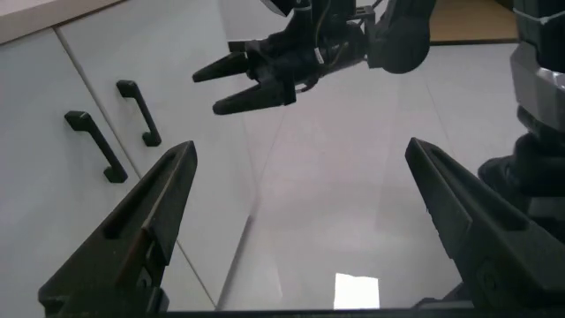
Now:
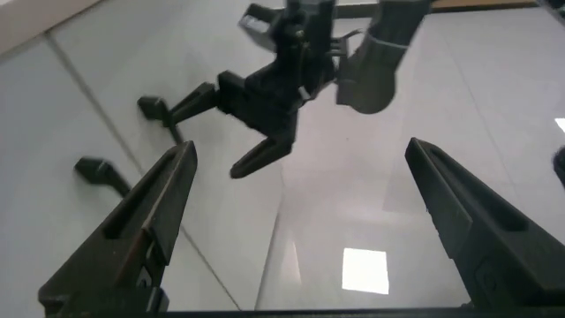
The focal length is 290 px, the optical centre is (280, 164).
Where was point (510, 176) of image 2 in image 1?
hidden
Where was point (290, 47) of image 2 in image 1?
moved
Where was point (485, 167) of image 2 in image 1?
hidden
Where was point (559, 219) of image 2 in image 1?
hidden
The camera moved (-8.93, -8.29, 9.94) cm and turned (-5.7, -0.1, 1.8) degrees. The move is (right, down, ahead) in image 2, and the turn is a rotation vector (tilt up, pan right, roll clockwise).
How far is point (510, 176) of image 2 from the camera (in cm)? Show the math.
In image 1: hidden, so can't triangulate
Depth: about 90.8 cm
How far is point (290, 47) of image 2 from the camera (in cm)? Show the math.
In image 1: it moved, so can't triangulate
Depth: about 24.6 cm
